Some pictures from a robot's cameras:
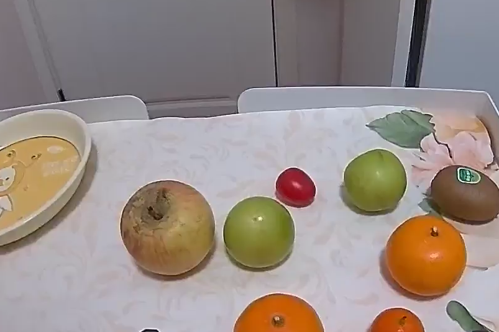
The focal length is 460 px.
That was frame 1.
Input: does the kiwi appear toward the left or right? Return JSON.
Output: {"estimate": "right"}
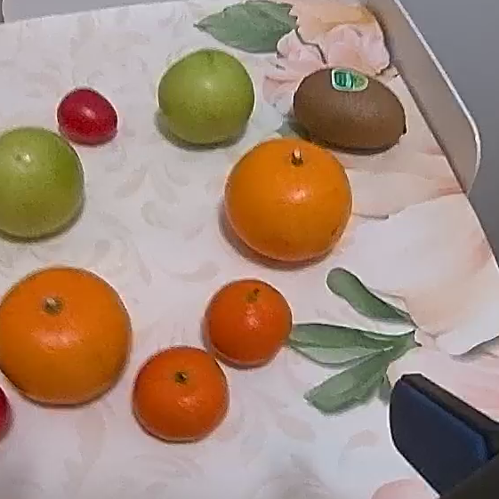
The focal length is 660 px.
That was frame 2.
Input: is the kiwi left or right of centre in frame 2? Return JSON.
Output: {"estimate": "right"}
